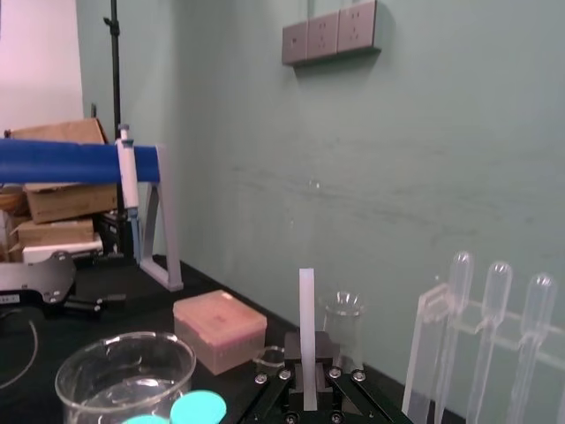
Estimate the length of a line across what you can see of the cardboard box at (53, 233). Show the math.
Actual size ≈ 9.9 cm
Edge pixels: (53, 223), (55, 244)
Size in the image = sqrt((55 - 53)^2 + (244 - 223)^2) = 21 px
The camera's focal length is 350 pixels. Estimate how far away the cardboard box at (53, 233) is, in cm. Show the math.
Depth = focal length * actual size / size in the image = 350 * 9.9 / 21 = 165.0 cm
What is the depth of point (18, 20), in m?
2.08
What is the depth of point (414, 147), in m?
0.67
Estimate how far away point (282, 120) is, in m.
0.94
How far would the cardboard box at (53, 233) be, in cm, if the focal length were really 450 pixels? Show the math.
Depth = focal length * actual size / size in the image = 450 * 9.9 / 21 = 212.1 cm
